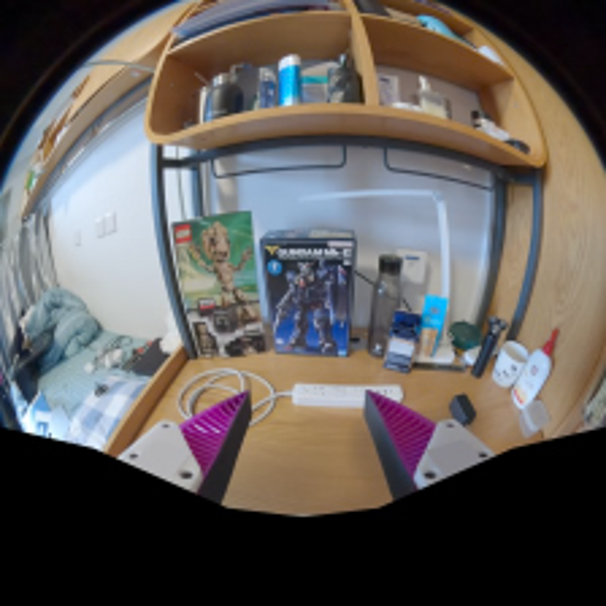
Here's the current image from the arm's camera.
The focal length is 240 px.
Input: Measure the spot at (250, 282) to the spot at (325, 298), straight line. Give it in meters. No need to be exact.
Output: 0.18
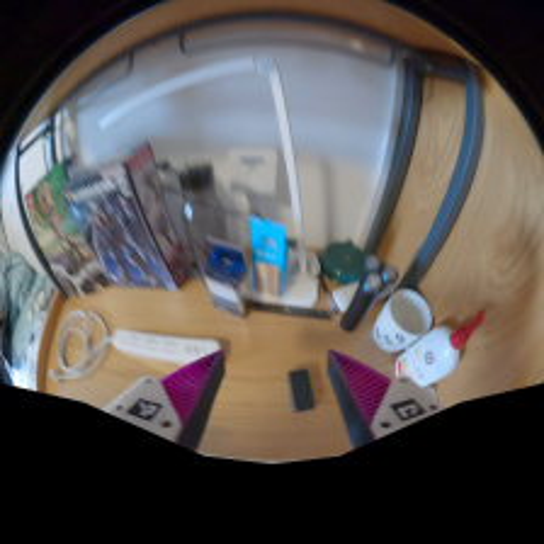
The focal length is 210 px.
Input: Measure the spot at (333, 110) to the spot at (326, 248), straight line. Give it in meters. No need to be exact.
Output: 0.31
